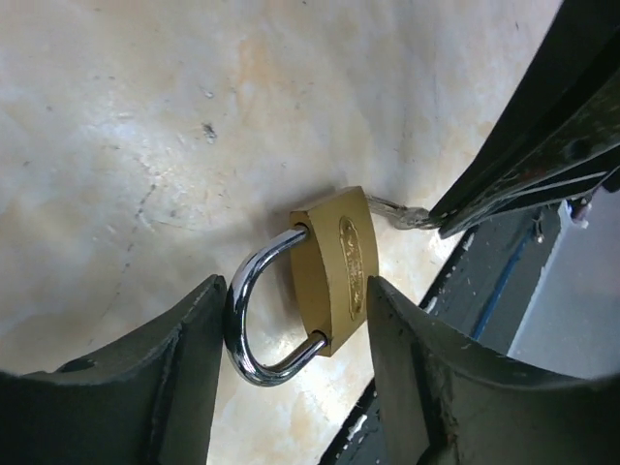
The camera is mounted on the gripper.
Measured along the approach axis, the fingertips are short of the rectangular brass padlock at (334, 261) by 2.2 cm.
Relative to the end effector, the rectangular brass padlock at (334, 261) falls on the right.
